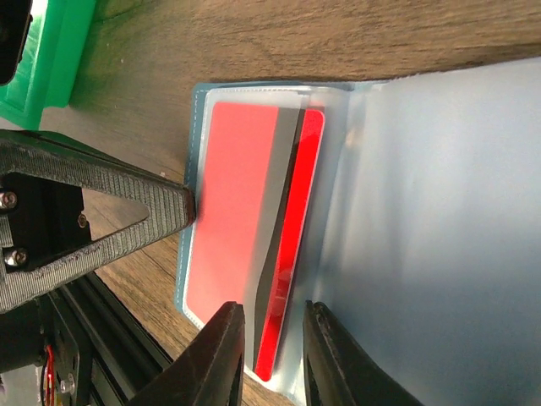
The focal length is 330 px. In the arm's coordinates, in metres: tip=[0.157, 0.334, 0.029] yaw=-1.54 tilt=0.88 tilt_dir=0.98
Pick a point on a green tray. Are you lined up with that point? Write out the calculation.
Green tray: pixel (42, 84)
Spot straight below the gripper: (287, 317)
Gap right in the picture ≈ -0.223 m
Gap up in the picture ≈ 0.126 m
Picture right, in the arm's axes = (cos(yaw), sin(yaw)) = (cos(-1.54), sin(-1.54)) = (0.031, -1.000)
Picture up, in the arm's axes = (-sin(yaw), cos(yaw)) = (1.000, 0.031)
Move = gap right × picture right + gap up × picture up = -0.223 × (0.031, -1.000) + 0.126 × (1.000, 0.031) = (0.119, 0.227) m
New position = tip + move = (0.157, 0.334) + (0.119, 0.227) = (0.276, 0.561) m
Distance to move = √(0.119² + 0.227²) = 0.256 m
Lined up (within 0.02 m)? 0.256 ≥ 0.02, so no
